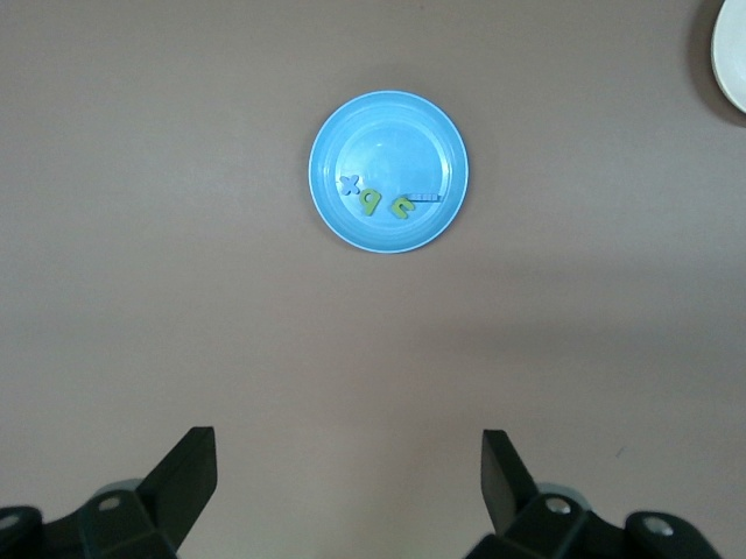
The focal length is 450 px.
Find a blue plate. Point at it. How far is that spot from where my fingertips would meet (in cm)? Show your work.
Where the fingertips would meet: pixel (348, 455), depth ≈ 16.4 cm
Blue plate: pixel (387, 165), depth ≈ 58.3 cm
Ahead = object depth − fingertip depth = 58.3 − 16.4 = 41.9 cm
Right of the fingertips ≈ 2.4 cm
Down from the fingertips ≈ -21.5 cm
Total distance = √(ahead² + right² + down²) = √(41.9² + 2.4² + (-21.5)²) = 47.2 cm
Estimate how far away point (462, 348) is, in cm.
62.1
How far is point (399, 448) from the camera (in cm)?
64.5
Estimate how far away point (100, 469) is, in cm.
66.3
